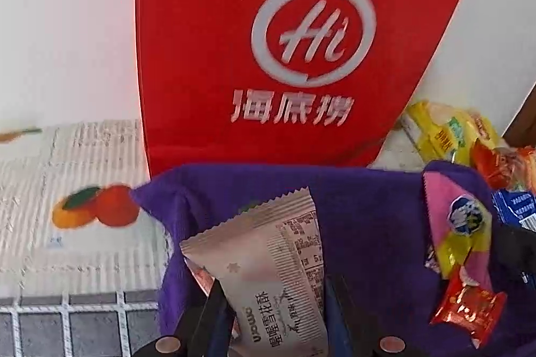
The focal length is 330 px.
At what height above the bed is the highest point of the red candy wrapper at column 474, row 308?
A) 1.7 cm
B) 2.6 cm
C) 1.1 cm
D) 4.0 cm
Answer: D
